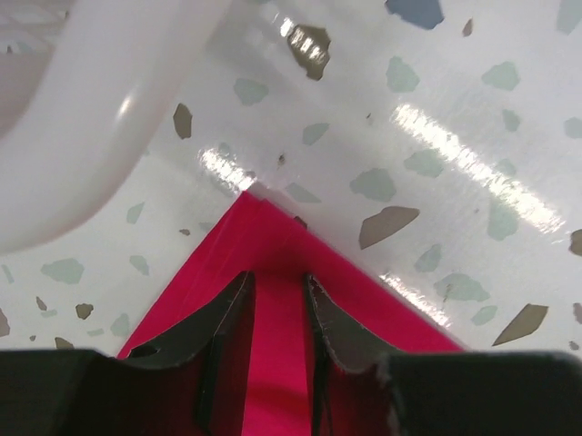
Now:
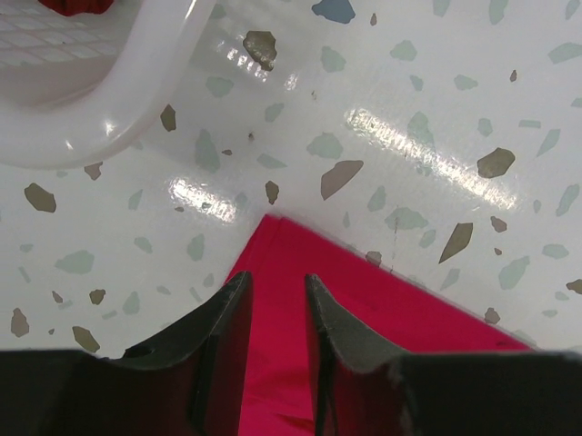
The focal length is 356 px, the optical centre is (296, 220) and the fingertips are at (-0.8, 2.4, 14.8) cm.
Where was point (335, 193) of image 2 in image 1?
[376, 244]
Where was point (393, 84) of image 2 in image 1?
[478, 119]
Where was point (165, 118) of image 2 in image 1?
[179, 121]
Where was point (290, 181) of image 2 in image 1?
[322, 220]
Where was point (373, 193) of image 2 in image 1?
[425, 251]
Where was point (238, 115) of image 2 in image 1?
[269, 131]
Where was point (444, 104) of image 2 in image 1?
[543, 153]
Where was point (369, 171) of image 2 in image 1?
[425, 223]
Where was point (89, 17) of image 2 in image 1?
out of view
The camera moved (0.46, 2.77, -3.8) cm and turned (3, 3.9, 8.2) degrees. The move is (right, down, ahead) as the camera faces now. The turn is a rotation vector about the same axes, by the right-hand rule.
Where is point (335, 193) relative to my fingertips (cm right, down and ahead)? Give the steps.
Same point in image 1: (376, 244)
Lens distortion: small
Corrected for the turn = (376, 244) rotated by (-3, -3.9, -8.2) degrees = (355, 252)
Disparity in y = 252 - 193 = 59 px
Pixels from centre = 252 - 220 = 32 px
Depth = (focal length * move down - pixels from centre * move ahead) / disparity = (356 * 2.77 - 32 * (-3.8)) / 59 = (986.12 - (-121.6)) / 59 = 1107.72 / 59 = 18.8 cm
Right of the camera = (x - centre x) * depth / focal length = (335 - 296) * 18.8 / 356 = 2.1 cm
Down from the camera = (y - centre y) * depth / focal length = (193 - 220) * 18.8 / 356 = -1.4 cm
From the fingertips = (right, down, depth) - fingertips = (2.1, -1.4, 18.8) - (-0.8, 2.4, 14.8) = (2.9, -3.8, 4.0) cm
Between the fingers? no
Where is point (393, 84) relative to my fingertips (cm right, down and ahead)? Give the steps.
Same point in image 1: (478, 119)
Lens distortion: small
Corrected for the turn = (478, 119) rotated by (-3, -3.9, -8.2) degrees = (432, 120)
Disparity in x = 432 - 393 = 39 px
Pixels from centre = 432 - 296 = 136 px
Depth = (focal length * move right - pixels from centre * move ahead) / disparity = (356 * 0.46 - 136 * (-3.8)) / 39 = (163.76 - (-516.8)) / 39 = 680.56 / 39 = 17.5 cm
Right of the camera = (x - centre x) * depth / focal length = (393 - 296) * 17.5 / 356 = 4.8 cm
Down from the camera = (y - centre y) * depth / focal length = (84 - 220) * 17.5 / 356 = -6.7 cm
From the fingertips = (right, down, depth) - fingertips = (4.8, -6.7, 17.5) - (-0.8, 2.4, 14.8) = (5.6, -9.1, 2.7) cm
Between the fingers? no
